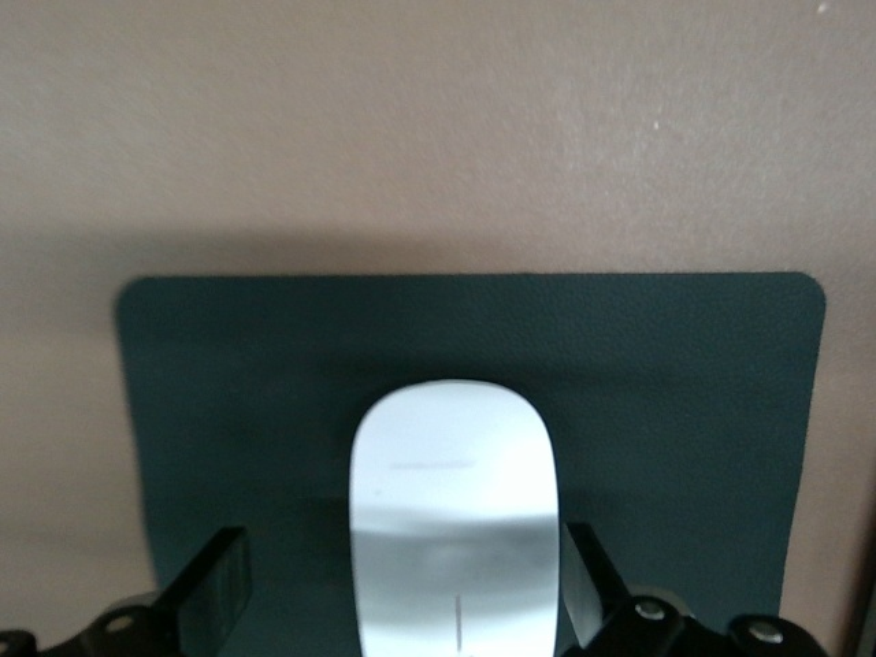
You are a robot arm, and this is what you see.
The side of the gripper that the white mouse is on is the right.
